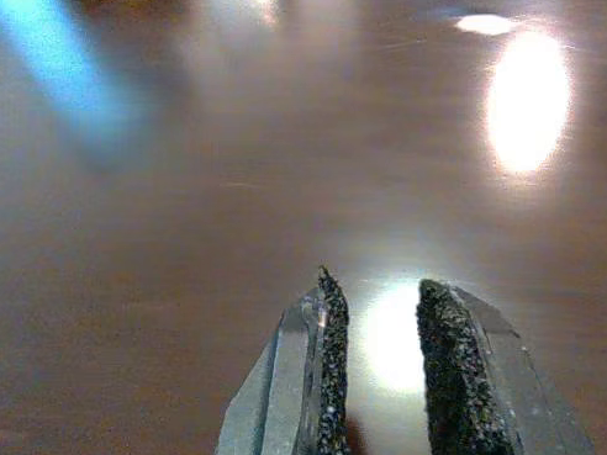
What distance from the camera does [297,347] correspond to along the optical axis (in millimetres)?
84

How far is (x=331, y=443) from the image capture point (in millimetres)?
74

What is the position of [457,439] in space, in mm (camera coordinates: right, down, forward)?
(23, 31, 72)

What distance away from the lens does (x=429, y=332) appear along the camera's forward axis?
0.298ft

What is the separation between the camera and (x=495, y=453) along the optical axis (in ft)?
0.218

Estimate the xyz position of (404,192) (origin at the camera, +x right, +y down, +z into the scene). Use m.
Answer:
(0.035, -0.012, 0.177)

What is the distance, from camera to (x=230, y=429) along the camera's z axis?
0.073 meters

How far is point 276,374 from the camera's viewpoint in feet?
0.262

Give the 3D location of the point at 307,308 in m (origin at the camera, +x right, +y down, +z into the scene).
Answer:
(0.001, 0.015, 0.091)

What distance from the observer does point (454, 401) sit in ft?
0.259

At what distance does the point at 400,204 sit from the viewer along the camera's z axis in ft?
0.569

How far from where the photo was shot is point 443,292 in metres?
0.084
